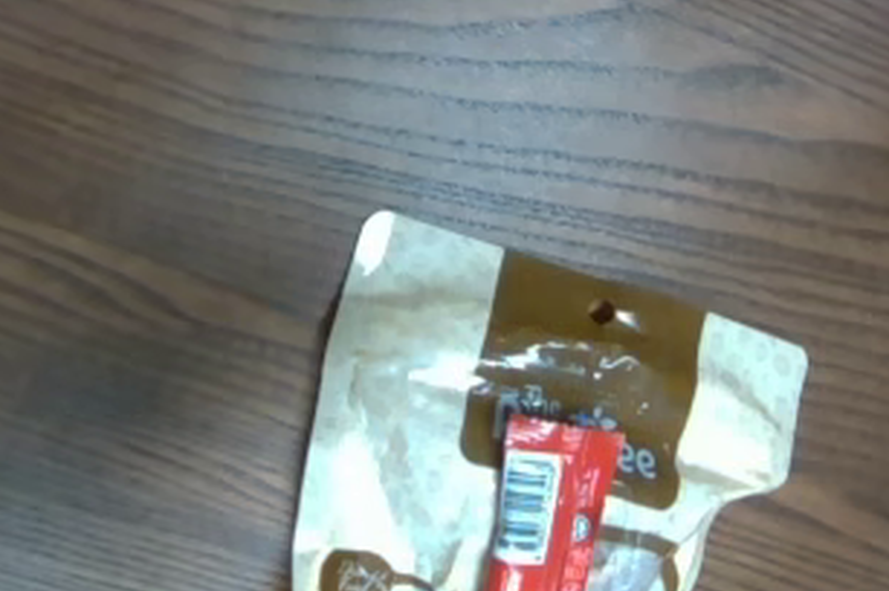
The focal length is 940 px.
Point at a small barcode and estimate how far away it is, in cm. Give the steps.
Location: (528, 493)
Edges: (521, 564), (534, 452)
Size in the image = sqrt((534 - 521)**2 + (564 - 452)**2) = 113 px
Physical size ~ 3.3 cm
Distance from the camera = focal length * physical size / size in the image = 940 * 3.3 / 113 = 27.5 cm
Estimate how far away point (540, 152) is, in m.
0.286
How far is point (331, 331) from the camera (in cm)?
28.4
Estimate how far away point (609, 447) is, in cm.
26.7
